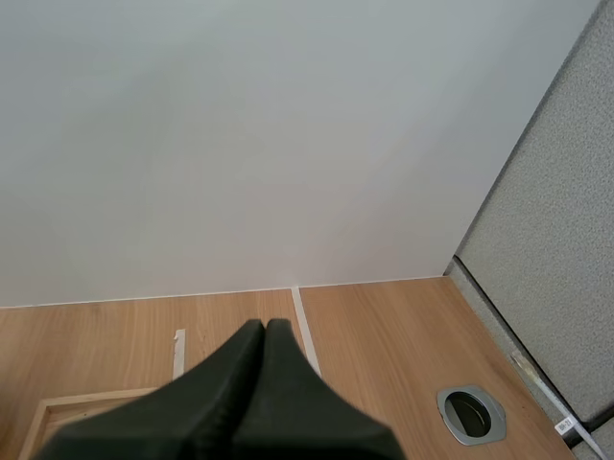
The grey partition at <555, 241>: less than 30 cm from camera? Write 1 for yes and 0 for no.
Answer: 0
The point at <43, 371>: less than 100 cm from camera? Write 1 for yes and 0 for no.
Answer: 1
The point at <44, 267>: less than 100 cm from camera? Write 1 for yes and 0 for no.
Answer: 1
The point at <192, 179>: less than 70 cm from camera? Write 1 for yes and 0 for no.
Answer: 1
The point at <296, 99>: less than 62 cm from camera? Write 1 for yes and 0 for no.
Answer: 1
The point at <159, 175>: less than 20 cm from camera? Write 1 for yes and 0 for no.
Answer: 0
